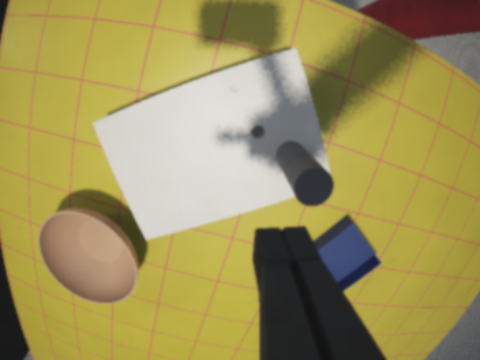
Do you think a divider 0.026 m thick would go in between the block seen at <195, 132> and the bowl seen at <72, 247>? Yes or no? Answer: no
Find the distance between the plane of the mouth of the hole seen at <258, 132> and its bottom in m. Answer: 0.011
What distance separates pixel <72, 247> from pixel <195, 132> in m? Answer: 0.197
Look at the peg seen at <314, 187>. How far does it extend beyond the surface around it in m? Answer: 0.068
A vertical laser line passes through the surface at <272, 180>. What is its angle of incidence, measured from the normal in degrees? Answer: 0
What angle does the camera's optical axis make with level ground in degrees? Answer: 70
